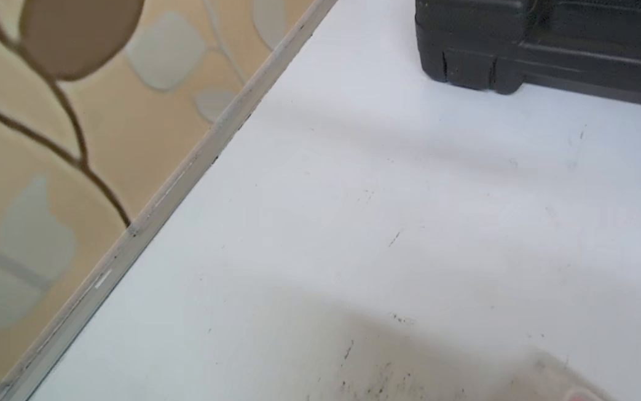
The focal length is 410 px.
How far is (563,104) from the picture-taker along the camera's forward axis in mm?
245

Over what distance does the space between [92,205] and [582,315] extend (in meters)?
0.32

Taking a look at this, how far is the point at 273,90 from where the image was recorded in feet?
1.08

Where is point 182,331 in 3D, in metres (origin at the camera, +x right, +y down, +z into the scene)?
(-0.073, 0.067, 0.233)

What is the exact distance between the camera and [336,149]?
10.94 inches

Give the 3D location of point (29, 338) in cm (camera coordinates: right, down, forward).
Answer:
(-19.6, 9.0, 31.0)

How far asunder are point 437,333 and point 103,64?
27.3 centimetres

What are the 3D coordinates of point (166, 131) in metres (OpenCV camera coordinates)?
(-0.122, -0.051, 0.359)

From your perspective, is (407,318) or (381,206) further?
(381,206)

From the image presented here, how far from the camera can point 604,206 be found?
0.20 m

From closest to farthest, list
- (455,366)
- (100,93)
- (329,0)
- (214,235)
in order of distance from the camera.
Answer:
1. (455,366)
2. (214,235)
3. (100,93)
4. (329,0)

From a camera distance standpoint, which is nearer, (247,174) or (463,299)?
(463,299)

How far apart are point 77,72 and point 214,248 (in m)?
0.14

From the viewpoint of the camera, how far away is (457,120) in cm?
26.2

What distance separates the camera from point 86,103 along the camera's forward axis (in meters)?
0.30

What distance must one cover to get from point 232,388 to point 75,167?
19.1 cm

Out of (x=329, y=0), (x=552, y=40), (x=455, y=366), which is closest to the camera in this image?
(x=455, y=366)

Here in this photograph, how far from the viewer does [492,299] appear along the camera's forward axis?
0.625 feet

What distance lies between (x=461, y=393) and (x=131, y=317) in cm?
18.5

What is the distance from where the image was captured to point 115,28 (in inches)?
12.05

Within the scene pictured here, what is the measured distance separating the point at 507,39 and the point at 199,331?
22.9 cm

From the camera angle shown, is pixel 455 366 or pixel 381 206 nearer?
pixel 455 366

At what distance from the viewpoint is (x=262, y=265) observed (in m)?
0.24
